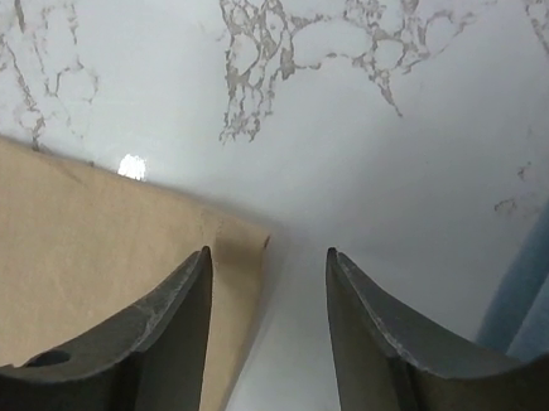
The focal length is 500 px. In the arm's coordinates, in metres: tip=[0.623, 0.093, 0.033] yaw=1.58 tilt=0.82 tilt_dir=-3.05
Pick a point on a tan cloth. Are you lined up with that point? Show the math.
Tan cloth: pixel (8, 246)
Spot straight below the gripper: (271, 259)
Offset right in the image ≈ -0.093 m
Offset up in the image ≈ 0.003 m
Image right, in the arm's axes = (cos(yaw), sin(yaw)) = (cos(1.58), sin(1.58)) = (-0.009, 1.000)
Image up, in the arm's axes = (-sin(yaw), cos(yaw)) = (-1.000, -0.009)
Move = offset right × image right + offset up × image up = -0.093 × (-0.009, 1.000) + 0.003 × (-1.000, -0.009) = (-0.002, -0.093) m
Target = tip + move = (0.623, 0.093) + (-0.002, -0.093) = (0.621, 0.000) m
Distance to move = √((-0.002)² + (-0.093)²) = 0.093 m
Lined up (within 0.02 m)? 0.093 ≥ 0.02, so no
